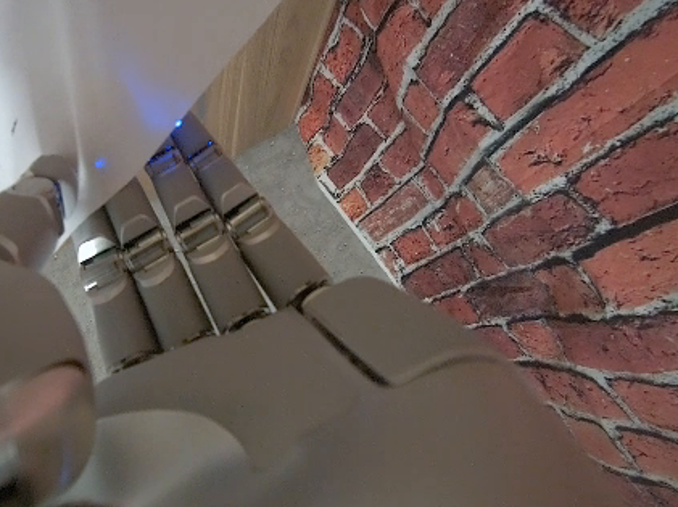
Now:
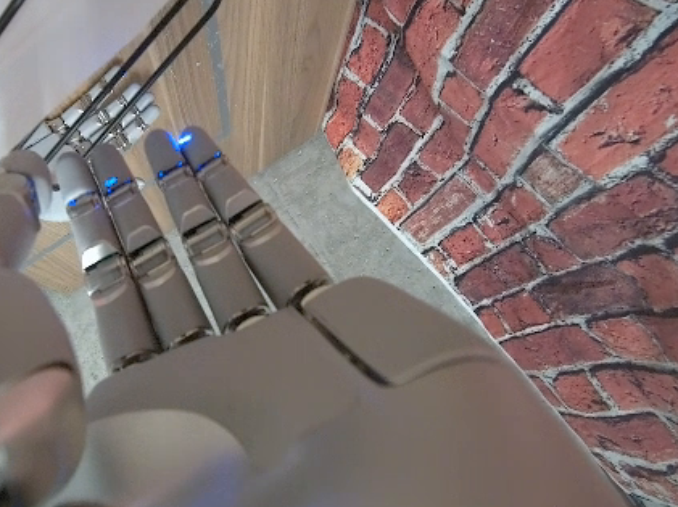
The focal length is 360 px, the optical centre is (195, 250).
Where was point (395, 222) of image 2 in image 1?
[354, 220]
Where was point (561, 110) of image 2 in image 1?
[502, 127]
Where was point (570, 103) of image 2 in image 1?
[510, 122]
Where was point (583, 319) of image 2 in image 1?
[505, 321]
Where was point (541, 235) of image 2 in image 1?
[478, 242]
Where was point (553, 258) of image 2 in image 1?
[485, 264]
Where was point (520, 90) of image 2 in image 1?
[471, 105]
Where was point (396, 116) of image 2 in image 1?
[364, 118]
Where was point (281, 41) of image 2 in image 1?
[261, 28]
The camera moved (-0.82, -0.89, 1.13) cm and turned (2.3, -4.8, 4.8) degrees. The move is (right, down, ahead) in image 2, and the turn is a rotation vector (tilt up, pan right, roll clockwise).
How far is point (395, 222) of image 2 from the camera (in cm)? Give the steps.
In image 1: (354, 220)
Lens distortion: small
Corrected for the turn = (354, 220) rotated by (-2.3, 4.8, -4.8) degrees = (388, 219)
Shift in x = 388 − 395 = -7 px, too small to triangulate
Depth ≈ 77.3 cm
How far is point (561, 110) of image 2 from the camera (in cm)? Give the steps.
In image 1: (502, 127)
Lens distortion: small, but non-square pixels can throw off triangulation
Depth ≈ 36.1 cm
